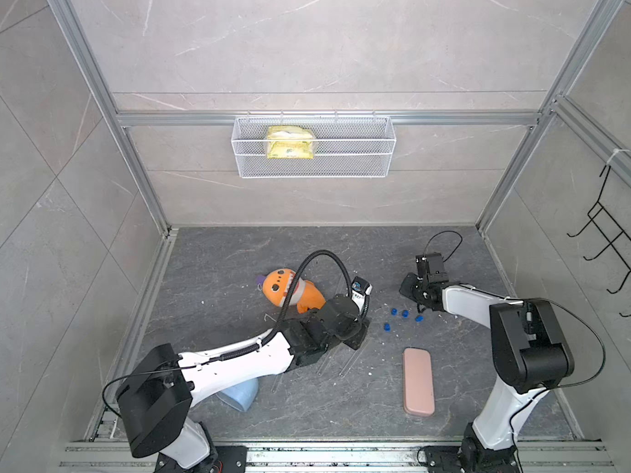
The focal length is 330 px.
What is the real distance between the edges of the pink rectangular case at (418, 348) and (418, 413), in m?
0.165
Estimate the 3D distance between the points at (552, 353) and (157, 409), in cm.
57.4
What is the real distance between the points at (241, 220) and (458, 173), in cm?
77.7
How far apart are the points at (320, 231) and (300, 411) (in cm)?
62.4
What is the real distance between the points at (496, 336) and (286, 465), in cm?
54.6
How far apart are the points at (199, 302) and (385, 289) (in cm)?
58.5
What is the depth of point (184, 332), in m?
0.971
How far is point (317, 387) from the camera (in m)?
0.867
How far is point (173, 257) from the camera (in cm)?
115.2
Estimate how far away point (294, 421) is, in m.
0.817
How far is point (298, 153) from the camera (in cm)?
87.3
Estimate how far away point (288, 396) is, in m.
0.852
